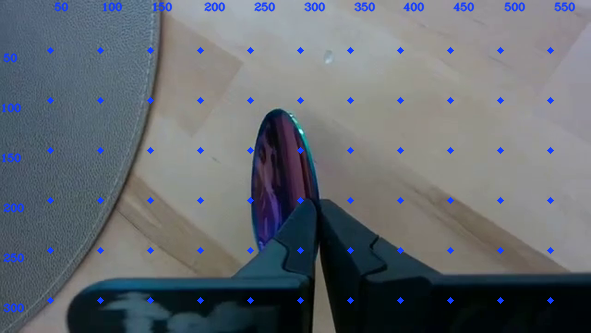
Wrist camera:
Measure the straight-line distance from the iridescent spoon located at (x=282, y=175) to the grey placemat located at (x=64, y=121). about 12.6 centimetres
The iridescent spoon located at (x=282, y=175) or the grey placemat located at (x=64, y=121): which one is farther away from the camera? the grey placemat
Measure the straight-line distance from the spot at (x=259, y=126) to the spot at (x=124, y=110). about 7.2 centimetres
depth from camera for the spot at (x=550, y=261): about 11.0 centimetres
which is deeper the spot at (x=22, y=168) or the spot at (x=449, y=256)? the spot at (x=22, y=168)
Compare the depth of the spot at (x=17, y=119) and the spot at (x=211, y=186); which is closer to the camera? the spot at (x=211, y=186)
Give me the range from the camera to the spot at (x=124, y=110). about 15.0 centimetres
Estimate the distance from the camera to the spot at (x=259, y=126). about 13.6 centimetres
